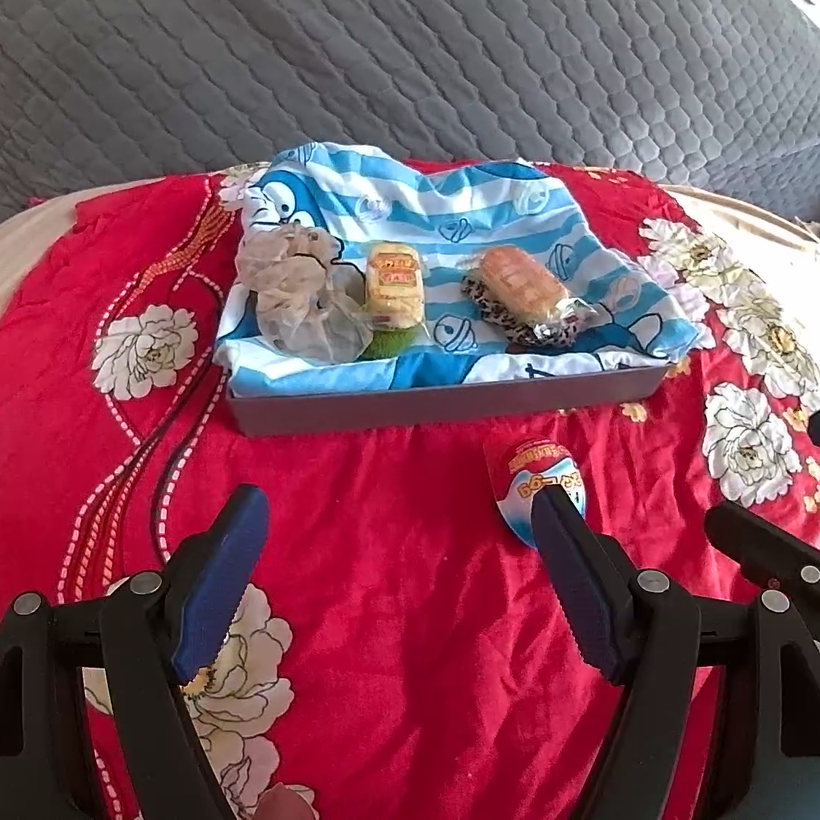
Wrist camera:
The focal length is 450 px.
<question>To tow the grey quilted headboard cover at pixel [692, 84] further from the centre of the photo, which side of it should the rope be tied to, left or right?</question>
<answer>right</answer>
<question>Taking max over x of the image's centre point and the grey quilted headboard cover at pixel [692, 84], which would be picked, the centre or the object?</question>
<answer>the object</answer>
